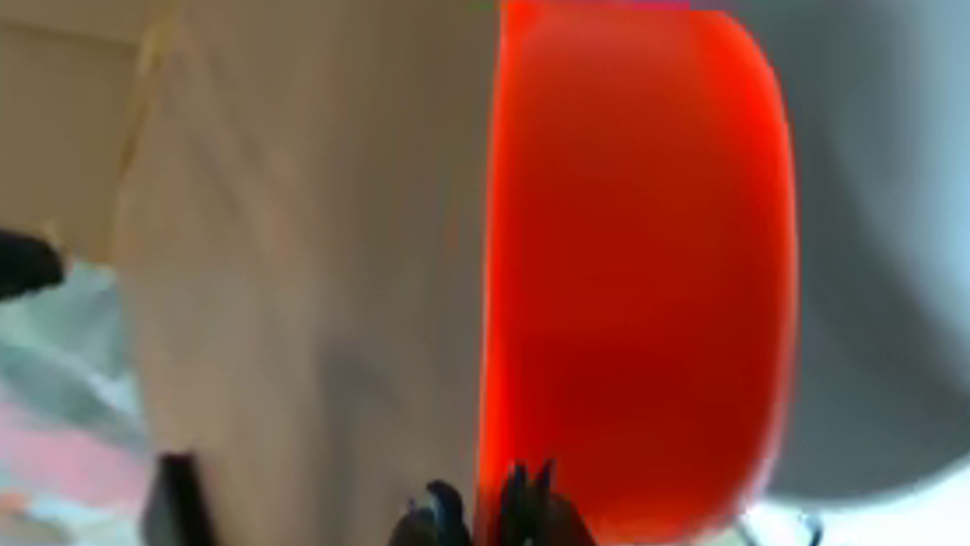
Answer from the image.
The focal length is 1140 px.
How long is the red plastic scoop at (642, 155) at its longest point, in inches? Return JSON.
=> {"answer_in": 2}
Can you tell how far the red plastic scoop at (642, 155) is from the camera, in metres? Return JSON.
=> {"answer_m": 0.11}
